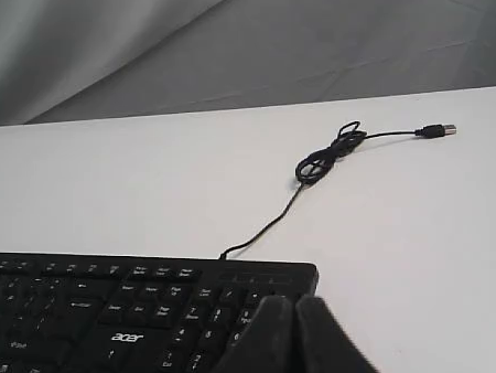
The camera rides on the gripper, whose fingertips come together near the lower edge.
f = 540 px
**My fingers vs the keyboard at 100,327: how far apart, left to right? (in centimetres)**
12.5 centimetres left

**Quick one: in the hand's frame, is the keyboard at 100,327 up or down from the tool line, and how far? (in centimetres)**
12.9 centimetres down

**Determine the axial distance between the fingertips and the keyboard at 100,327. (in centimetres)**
22.1 centimetres

